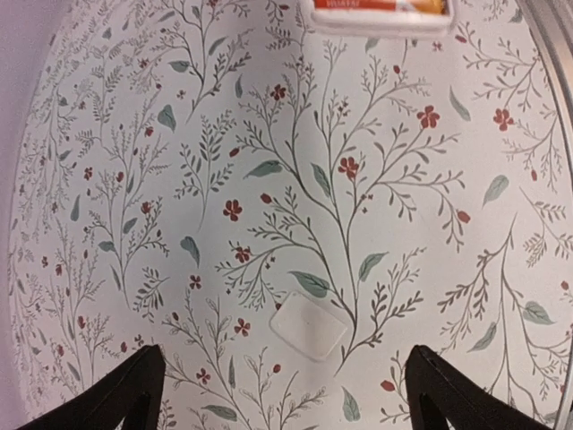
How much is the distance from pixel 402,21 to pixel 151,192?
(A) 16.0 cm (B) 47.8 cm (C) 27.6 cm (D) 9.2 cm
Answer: (C) 27.6 cm
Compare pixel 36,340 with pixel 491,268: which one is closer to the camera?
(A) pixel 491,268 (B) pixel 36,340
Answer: (A) pixel 491,268
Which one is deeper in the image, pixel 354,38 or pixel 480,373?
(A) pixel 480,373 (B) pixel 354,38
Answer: (B) pixel 354,38
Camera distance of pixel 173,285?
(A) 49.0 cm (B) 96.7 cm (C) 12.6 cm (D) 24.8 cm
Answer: (D) 24.8 cm
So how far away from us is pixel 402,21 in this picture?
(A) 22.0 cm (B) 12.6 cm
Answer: (A) 22.0 cm
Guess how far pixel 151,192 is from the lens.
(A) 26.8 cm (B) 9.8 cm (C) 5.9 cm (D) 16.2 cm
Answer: (A) 26.8 cm
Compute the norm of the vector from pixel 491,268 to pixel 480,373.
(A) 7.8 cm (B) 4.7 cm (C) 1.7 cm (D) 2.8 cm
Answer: (A) 7.8 cm
